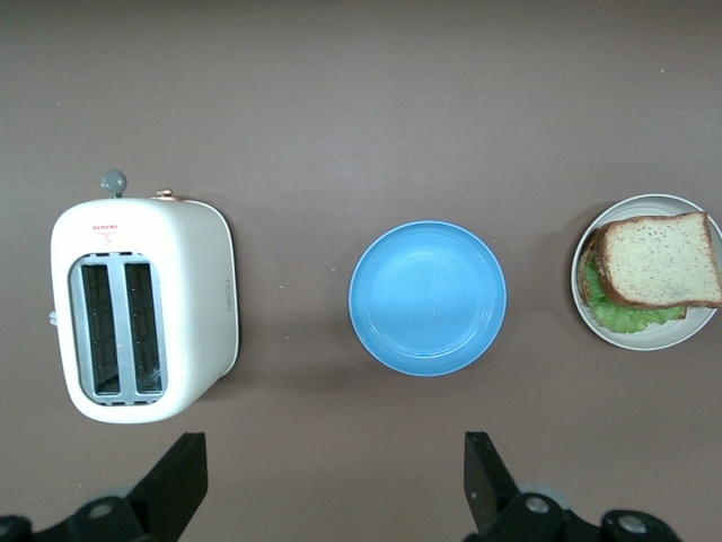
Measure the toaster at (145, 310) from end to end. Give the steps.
Real size ≈ 21.8 cm
Edge pixels: (142, 198), (148, 421)
Apparent size = √((148 − 142)² + (421 − 198)²) = 223 px
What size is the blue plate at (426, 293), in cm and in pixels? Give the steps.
Real size ≈ 20.0 cm
Edge pixels: (349, 298), (505, 298)
Apparent size = 505 − 349 = 156 px
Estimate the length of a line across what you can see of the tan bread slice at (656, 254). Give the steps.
Real size ≈ 10.7 cm
Edge pixels: (654, 216), (661, 308)
Apparent size = √((661 − 654)² + (308 − 216)²) = 92 px
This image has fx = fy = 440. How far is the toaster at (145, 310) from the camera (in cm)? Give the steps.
Distance from the camera = focal length × real size ÷ apparent size = 440 × 21.8 ÷ 223 = 43.0 cm
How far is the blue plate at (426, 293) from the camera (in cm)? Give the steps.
Distance from the camera = focal length × real size ÷ apparent size = 440 × 20.0 ÷ 156 = 56.4 cm
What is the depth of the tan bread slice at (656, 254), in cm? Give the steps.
Distance from the camera = focal length × real size ÷ apparent size = 440 × 10.7 ÷ 92 = 51.2 cm
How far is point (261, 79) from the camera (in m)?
0.547
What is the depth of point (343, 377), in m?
0.590
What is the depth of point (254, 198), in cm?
56.4
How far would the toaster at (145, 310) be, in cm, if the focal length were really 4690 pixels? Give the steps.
Distance from the camera = focal length × real size ÷ apparent size = 4690 × 21.8 ÷ 223 = 458.5 cm
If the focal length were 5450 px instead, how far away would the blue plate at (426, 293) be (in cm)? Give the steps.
Distance from the camera = focal length × real size ÷ apparent size = 5450 × 20.0 ÷ 156 = 698.7 cm
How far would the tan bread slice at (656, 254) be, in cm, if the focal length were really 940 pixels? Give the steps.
Distance from the camera = focal length × real size ÷ apparent size = 940 × 10.7 ÷ 92 = 109.3 cm
